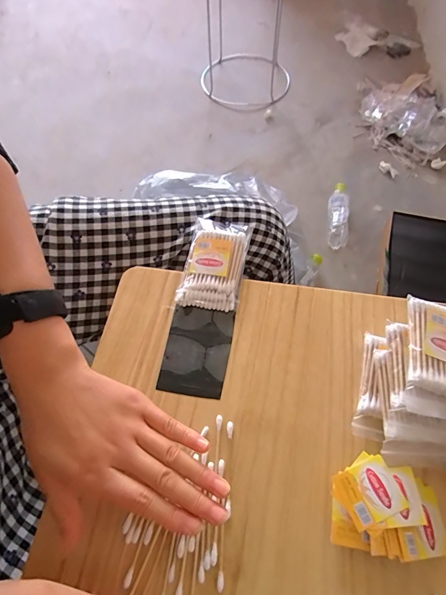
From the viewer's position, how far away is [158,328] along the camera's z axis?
1.128 feet

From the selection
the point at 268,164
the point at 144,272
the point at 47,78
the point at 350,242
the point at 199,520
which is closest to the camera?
the point at 199,520

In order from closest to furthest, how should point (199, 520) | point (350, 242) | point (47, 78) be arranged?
point (199, 520) → point (350, 242) → point (47, 78)

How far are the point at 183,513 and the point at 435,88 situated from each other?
1.516 meters

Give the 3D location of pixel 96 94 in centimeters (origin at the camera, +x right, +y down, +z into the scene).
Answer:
(-51.7, -82.7, 148.6)

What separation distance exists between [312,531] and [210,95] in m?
1.517

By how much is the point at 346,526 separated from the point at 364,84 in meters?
1.568

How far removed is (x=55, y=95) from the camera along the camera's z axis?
144.3cm

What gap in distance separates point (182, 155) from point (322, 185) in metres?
0.511

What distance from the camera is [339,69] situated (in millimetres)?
1438

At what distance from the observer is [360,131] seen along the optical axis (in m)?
1.265

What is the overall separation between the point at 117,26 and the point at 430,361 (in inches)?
80.13

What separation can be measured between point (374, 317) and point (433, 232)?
0.757 meters

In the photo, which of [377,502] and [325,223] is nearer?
[377,502]

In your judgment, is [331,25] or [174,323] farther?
[331,25]

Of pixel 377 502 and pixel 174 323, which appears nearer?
pixel 377 502

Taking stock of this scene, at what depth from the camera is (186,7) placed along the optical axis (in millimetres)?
1618

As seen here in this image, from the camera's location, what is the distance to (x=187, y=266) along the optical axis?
0.367 metres

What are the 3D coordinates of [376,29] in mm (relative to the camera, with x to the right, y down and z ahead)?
(653, -1137, 1521)

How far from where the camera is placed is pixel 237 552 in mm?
251

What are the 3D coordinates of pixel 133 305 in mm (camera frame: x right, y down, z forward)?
(-91, 9, 358)

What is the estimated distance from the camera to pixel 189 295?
35.2 cm

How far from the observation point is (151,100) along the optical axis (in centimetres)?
143.5
